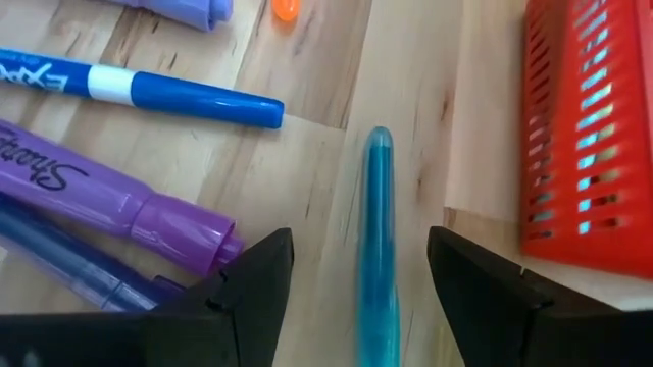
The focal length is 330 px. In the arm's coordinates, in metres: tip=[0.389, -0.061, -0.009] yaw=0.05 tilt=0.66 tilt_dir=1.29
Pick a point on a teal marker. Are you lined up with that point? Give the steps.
Teal marker: at (380, 245)
Spot straight below the gripper: (365, 238)
Gap right in the picture ≈ 0.001 m
Gap up in the picture ≈ -0.003 m
Picture right, in the arm's axes = (cos(yaw), sin(yaw)) = (cos(0.05), sin(0.05)) = (0.999, 0.050)
Picture up, in the arm's axes = (-sin(yaw), cos(yaw)) = (-0.050, 0.999)
Move = gap right × picture right + gap up × picture up = 0.001 × (0.999, 0.050) + (-0.003) × (-0.050, 0.999) = (0.001, -0.003) m
New position = tip + move = (0.389, -0.061) + (0.001, -0.003) = (0.390, -0.064) m
Length of the move = √(0.001² + (-0.003)²) = 0.003 m
Lined up (within 0.02 m)? 0.003 < 0.02, so yes
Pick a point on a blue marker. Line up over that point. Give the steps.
Blue marker: at (154, 90)
Spot straight below the gripper: (365, 238)
Gap right in the picture ≈ -0.067 m
Gap up in the picture ≈ 0.039 m
Picture right, in the arm's axes = (cos(yaw), sin(yaw)) = (cos(0.05), sin(0.05)) = (0.999, 0.050)
Picture up, in the arm's axes = (-sin(yaw), cos(yaw)) = (-0.050, 0.999)
Move = gap right × picture right + gap up × picture up = -0.067 × (0.999, 0.050) + 0.039 × (-0.050, 0.999) = (-0.069, 0.036) m
New position = tip + move = (0.389, -0.061) + (-0.069, 0.036) = (0.320, -0.025) m
Length of the move = √((-0.069)² + 0.036²) = 0.078 m
Already lined up (within 0.02 m)? 0.078 ≥ 0.02, so no
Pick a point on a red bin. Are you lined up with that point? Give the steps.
Red bin: at (587, 134)
Spot straight below the gripper: (365, 238)
Gap right in the picture ≈ 0.058 m
Gap up in the picture ≈ 0.029 m
Picture right, in the arm's axes = (cos(yaw), sin(yaw)) = (cos(0.05), sin(0.05)) = (0.999, 0.050)
Picture up, in the arm's axes = (-sin(yaw), cos(yaw)) = (-0.050, 0.999)
Move = gap right × picture right + gap up × picture up = 0.058 × (0.999, 0.050) + 0.029 × (-0.050, 0.999) = (0.056, 0.032) m
New position = tip + move = (0.389, -0.061) + (0.056, 0.032) = (0.445, -0.029) m
Length of the move = √(0.056² + 0.032²) = 0.064 m
Lined up (within 0.02 m)? 0.064 ≥ 0.02, so no
